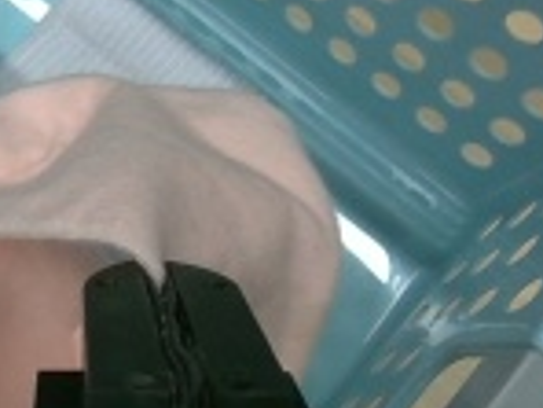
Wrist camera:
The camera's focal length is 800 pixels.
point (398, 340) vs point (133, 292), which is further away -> point (398, 340)
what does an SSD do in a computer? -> It stores data on flash memory and keeps it when the power is off.
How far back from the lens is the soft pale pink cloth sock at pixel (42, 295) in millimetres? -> 168 millimeters
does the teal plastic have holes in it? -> Yes, it has rows of holes.
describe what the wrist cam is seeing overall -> A dark two-jaw gripper comes in from the bottom edge, with soft pale pinkish fabric at its tips. Behind it is a teal plastic surface with rows of round holes. The image is slightly blurry, and some ribbed pale fabric shows at the top left.
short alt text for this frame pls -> Gripper at pale fabric beside perforated teal plastic
